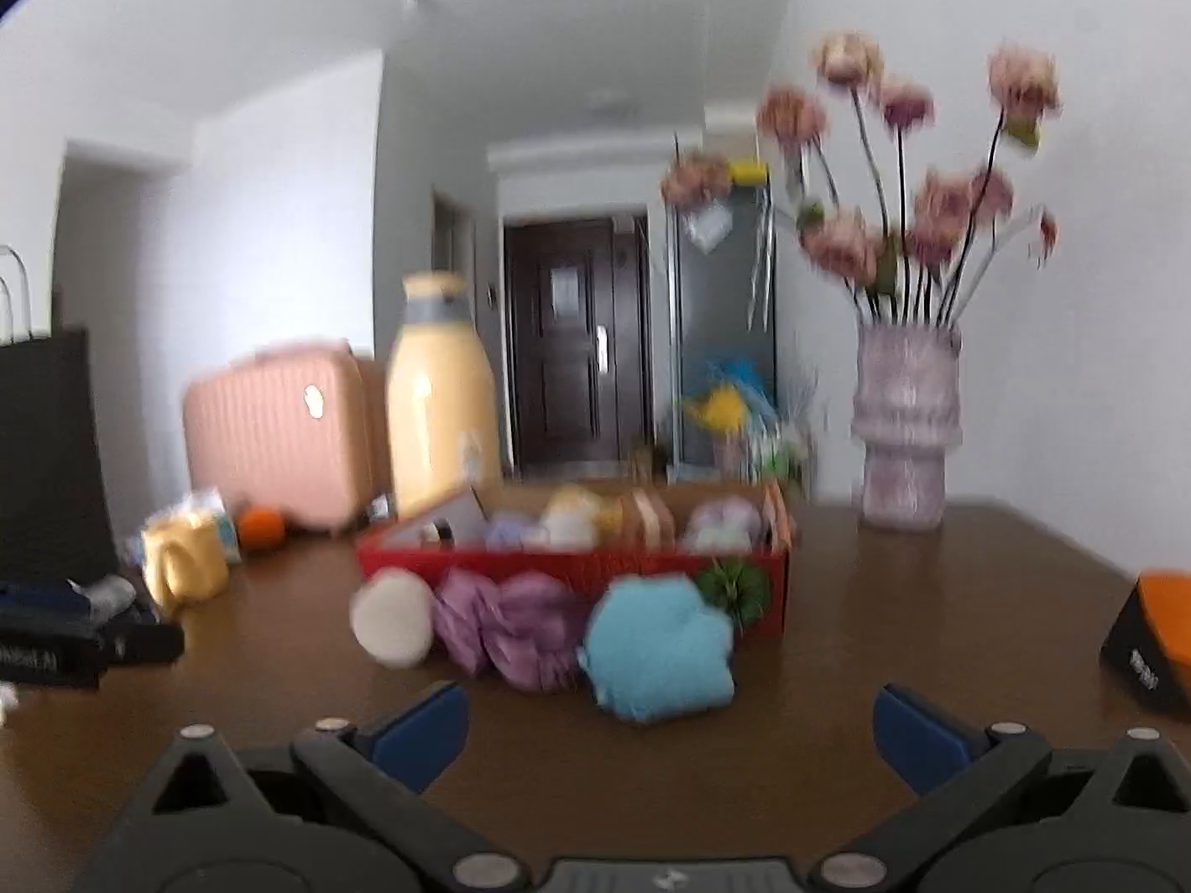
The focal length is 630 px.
Question: Using the blue plush as the anchor, which vertical direction in the image is the flower vase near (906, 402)? Select up or down.
(a) down
(b) up
Answer: b

Question: From the camera's view, compared with the purple cloth near (524, 625), is the flower vase right or left?
(a) right
(b) left
Answer: a

Question: Is the gripper opening of 6 cm wide enough to fit around the blue plush?
(a) Yes
(b) No
Answer: b

Question: Moving the flower vase horizontally to reach the blue plush: right or left?
(a) left
(b) right
Answer: a

Question: Toward which side of the frame must the flower vase be moved to get to the tall yellow flask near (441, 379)? Select left or right.
(a) left
(b) right
Answer: a

Question: When the tall yellow flask is moved to the purple cloth near (524, 625), is the motion up or down in the image?
(a) up
(b) down
Answer: b

Question: Destination is the blue plush. Moving the flower vase there: closer to the camera or farther from the camera?
(a) closer
(b) farther
Answer: a

